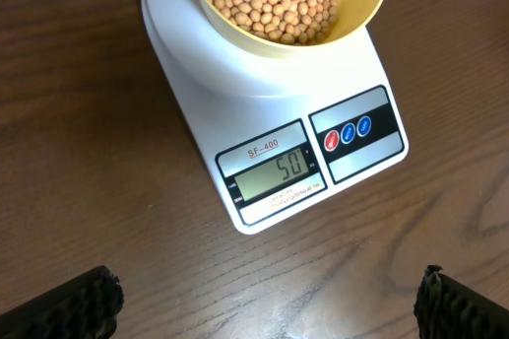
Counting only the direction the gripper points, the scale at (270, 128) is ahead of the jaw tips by 0.144 metres.
